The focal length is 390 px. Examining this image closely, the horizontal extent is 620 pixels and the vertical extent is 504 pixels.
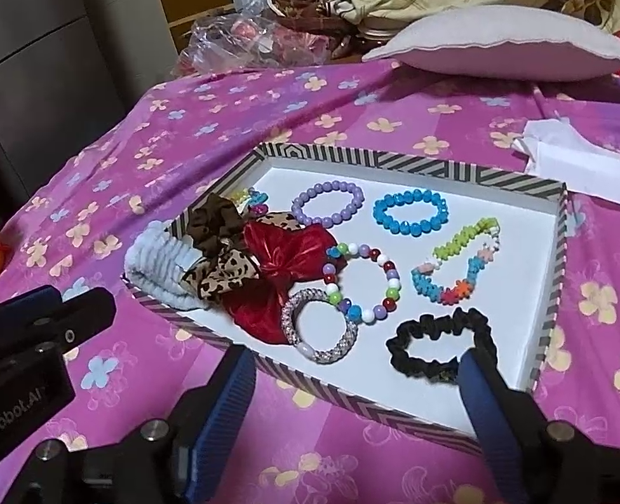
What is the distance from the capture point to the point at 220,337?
0.250 m

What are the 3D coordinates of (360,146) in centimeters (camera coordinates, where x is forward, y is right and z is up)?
(45.2, 5.9, 12.6)

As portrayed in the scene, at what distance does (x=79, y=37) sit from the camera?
43.50 inches

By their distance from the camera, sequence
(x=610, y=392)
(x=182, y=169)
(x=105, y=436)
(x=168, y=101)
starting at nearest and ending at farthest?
1. (x=610, y=392)
2. (x=105, y=436)
3. (x=182, y=169)
4. (x=168, y=101)

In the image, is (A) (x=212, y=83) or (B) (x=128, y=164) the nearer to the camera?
(B) (x=128, y=164)

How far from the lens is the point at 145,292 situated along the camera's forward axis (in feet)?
0.985

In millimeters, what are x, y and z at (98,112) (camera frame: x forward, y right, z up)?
(1295, -844, 535)

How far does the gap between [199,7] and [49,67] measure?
0.591 m

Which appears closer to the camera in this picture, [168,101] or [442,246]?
[442,246]

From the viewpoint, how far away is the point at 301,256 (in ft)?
1.023

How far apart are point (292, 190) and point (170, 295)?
17.3cm

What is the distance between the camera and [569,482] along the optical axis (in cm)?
5.2

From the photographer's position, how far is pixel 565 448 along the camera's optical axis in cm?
6.1

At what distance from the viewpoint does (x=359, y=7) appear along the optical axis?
2.494ft

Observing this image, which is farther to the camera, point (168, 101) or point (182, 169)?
point (168, 101)

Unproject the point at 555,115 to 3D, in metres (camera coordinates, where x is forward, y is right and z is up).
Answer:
(0.392, 0.301, 0.172)

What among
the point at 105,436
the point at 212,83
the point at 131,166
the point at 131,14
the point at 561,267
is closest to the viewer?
the point at 561,267

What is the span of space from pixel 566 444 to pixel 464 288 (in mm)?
204

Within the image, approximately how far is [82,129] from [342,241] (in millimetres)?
1360

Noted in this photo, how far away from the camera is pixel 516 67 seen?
44.6 centimetres

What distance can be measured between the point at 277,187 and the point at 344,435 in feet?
0.921

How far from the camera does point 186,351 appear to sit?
0.962 feet

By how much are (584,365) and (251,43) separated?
1013mm
